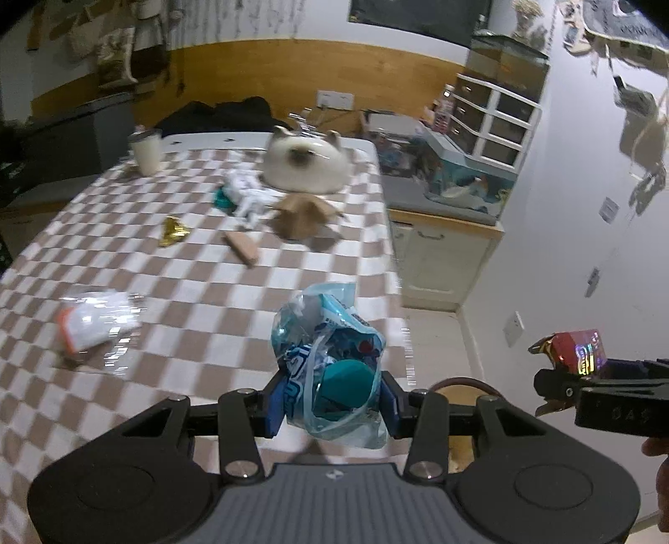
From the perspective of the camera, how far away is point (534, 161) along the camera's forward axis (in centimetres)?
84.0

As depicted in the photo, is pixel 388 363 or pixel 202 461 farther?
pixel 388 363

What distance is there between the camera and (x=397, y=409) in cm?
10.4

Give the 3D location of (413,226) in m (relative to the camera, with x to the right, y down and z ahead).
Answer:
(0.292, -0.291, 1.103)

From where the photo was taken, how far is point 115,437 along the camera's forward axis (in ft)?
0.20

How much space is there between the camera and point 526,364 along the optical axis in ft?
2.85

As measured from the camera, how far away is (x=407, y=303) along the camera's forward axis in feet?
4.65

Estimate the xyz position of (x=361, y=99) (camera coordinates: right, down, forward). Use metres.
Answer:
(0.130, -0.984, 1.256)

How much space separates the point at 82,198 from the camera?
531mm

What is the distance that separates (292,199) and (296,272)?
13.0 cm

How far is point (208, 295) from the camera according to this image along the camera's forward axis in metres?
0.37

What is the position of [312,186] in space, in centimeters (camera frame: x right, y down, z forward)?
(-4.1, -22.5, 55.9)

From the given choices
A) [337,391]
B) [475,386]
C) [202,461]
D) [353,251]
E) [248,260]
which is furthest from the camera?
[475,386]

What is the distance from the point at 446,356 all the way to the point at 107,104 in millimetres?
2003

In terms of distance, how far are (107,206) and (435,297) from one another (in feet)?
4.29

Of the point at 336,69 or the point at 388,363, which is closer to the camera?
the point at 388,363

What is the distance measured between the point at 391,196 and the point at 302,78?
0.78 m

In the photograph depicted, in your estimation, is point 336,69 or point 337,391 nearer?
point 337,391

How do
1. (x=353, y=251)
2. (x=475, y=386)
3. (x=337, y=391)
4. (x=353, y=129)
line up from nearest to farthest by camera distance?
(x=337, y=391) < (x=353, y=251) < (x=475, y=386) < (x=353, y=129)

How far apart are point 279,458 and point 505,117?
112.8 cm

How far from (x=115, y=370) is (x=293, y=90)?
1.46 metres

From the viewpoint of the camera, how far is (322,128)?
134.4 centimetres

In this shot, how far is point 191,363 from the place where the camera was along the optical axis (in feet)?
0.99
